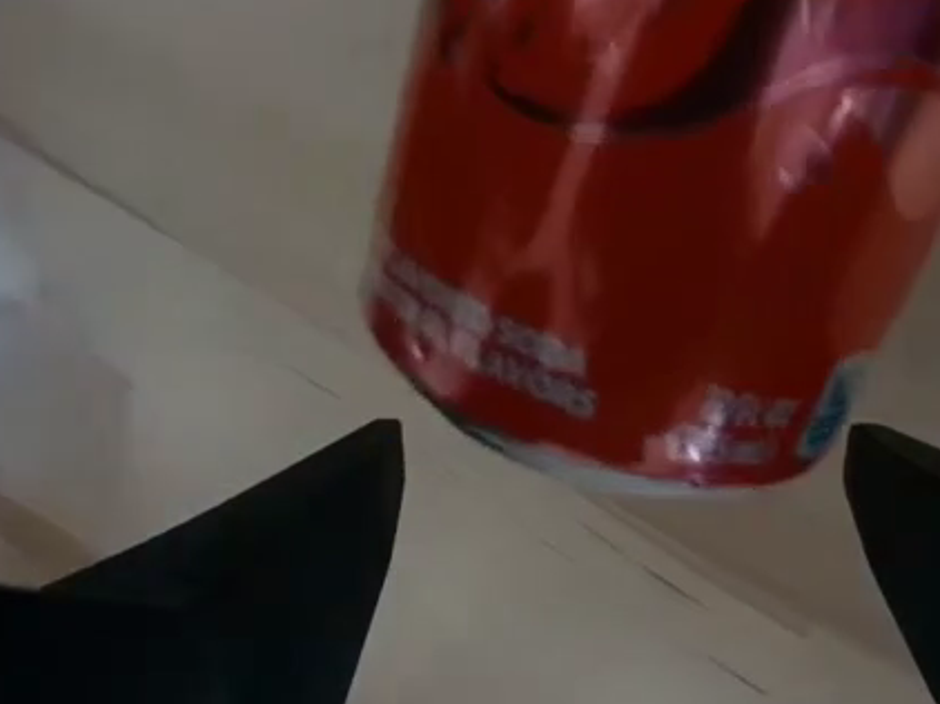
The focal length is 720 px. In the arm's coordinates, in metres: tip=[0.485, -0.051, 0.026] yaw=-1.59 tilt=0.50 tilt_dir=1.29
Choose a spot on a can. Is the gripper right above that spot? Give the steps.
Can: pixel (705, 94)
Where the gripper would land: (704, 410)
Offset right in the picture: about 0.016 m
Offset up in the picture: about 0.050 m
Picture right, in the arm's axes = (cos(yaw), sin(yaw)) = (cos(-1.59), sin(-1.59)) = (-0.019, -1.000)
Picture up, in the arm's axes = (-sin(yaw), cos(yaw)) = (1.000, -0.019)
Move = offset right * picture right + offset up * picture up = 0.016 * (-0.019, -1.000) + 0.050 * (1.000, -0.019) = (0.050, -0.017) m
New position = tip + move = (0.485, -0.051) + (0.050, -0.017) = (0.535, -0.068) m
Length of the move = sqrt(0.050^2 + (-0.017)^2) = 0.053 m
Lined up (within 0.02 m)? 0.053 >= 0.02, so no
